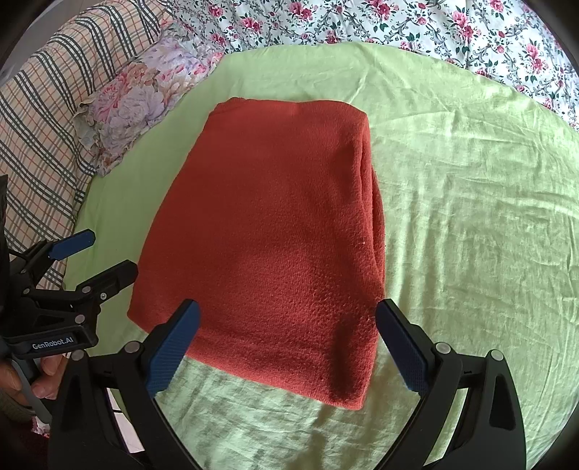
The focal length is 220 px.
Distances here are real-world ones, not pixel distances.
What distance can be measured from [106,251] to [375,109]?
0.48m

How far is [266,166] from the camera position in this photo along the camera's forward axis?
21.7 cm

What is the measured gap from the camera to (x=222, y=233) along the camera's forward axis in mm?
193

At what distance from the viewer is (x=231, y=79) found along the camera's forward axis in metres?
0.38

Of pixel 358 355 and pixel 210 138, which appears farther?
pixel 210 138

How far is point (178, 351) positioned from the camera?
78 mm

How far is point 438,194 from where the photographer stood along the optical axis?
19.5 cm

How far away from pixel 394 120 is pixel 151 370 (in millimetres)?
320

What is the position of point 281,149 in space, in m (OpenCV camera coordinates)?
(-0.007, -0.094, 0.222)

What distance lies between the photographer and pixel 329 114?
22.0 centimetres

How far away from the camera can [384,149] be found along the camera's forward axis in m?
0.23

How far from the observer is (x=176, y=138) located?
14.51 inches

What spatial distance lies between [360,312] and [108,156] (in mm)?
669

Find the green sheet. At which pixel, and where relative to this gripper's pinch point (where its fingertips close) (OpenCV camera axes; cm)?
[470,216], offset (18.7, -5.9, 4.2)

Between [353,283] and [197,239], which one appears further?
[197,239]

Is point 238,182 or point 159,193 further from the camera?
point 159,193

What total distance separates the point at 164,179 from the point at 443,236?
1.302 feet

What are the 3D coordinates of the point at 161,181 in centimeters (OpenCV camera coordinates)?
(-21.3, -9.6, 32.4)
